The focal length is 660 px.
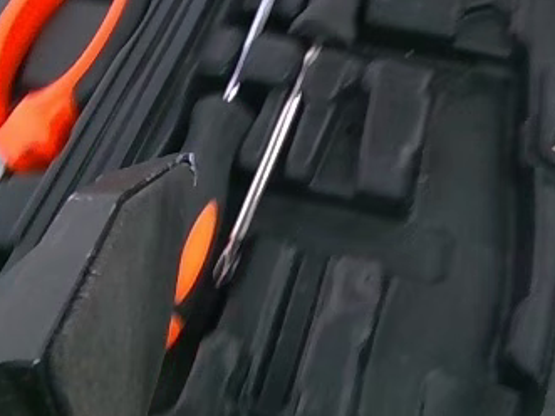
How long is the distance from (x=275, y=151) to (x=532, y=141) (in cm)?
8.2

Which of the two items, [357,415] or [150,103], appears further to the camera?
[150,103]

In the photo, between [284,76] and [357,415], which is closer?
[357,415]

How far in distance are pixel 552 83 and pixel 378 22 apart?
69 mm

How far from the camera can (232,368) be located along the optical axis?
17.9 centimetres

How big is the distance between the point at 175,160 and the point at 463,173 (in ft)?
0.468

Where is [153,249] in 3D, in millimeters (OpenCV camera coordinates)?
(-15, 5, 88)

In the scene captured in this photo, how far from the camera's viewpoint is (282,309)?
0.191 m

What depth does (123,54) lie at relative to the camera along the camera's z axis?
0.739ft

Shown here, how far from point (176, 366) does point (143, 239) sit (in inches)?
4.32

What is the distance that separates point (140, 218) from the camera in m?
0.082

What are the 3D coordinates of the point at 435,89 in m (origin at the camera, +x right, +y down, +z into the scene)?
(0.058, -0.043, 0.236)

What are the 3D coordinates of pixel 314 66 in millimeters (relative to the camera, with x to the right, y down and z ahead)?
(13, -49, 225)

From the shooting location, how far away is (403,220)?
0.694 feet

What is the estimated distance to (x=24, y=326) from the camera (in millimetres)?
65

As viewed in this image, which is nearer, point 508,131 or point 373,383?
point 373,383

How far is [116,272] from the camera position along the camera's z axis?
76mm

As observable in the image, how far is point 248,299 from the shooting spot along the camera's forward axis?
0.194 meters

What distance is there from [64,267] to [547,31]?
20.6 cm

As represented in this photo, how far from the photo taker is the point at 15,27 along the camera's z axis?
0.239 m

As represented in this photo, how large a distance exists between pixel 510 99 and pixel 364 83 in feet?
0.179
